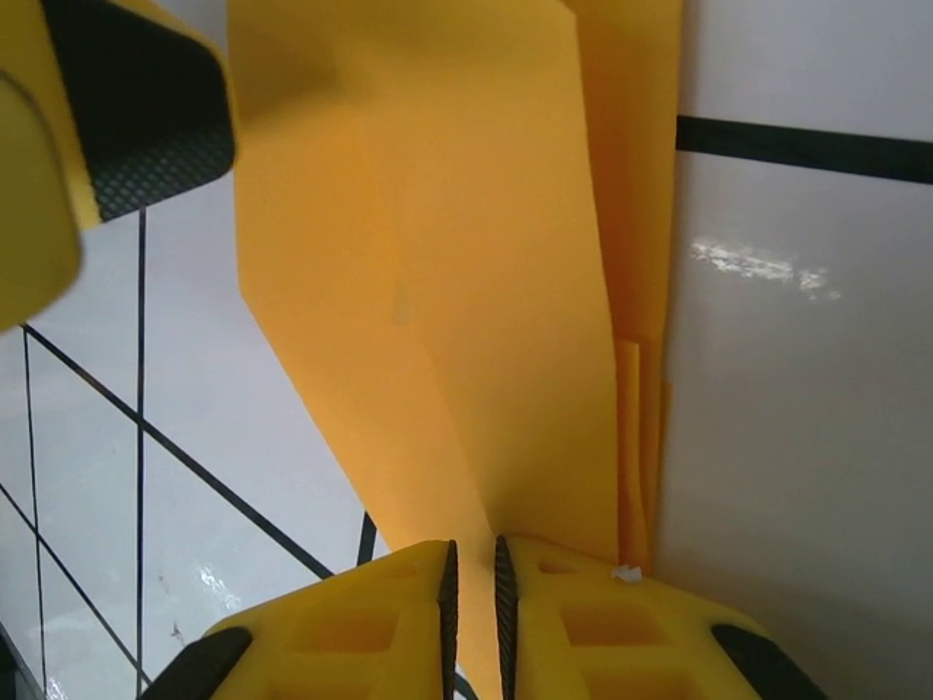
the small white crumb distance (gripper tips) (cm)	3
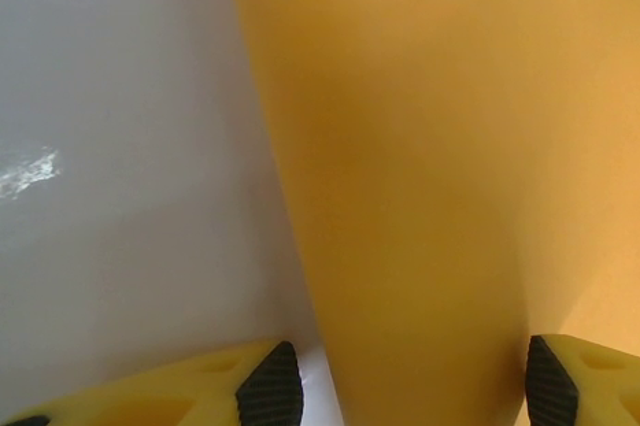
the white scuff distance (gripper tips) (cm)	7
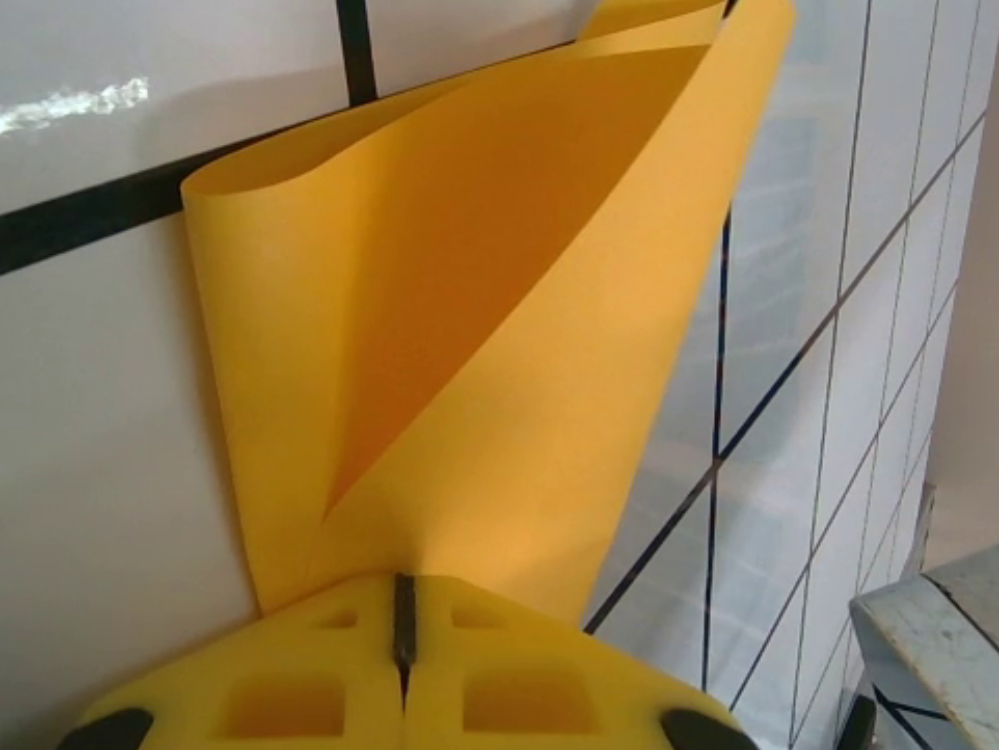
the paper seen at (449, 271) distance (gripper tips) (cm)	4
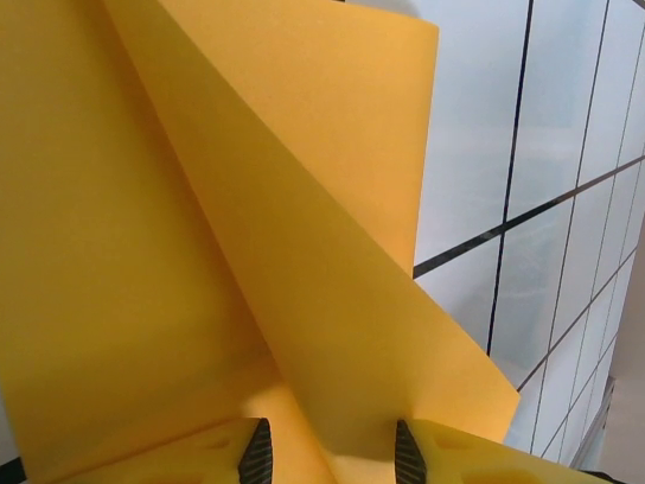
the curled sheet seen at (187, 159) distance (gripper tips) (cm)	6
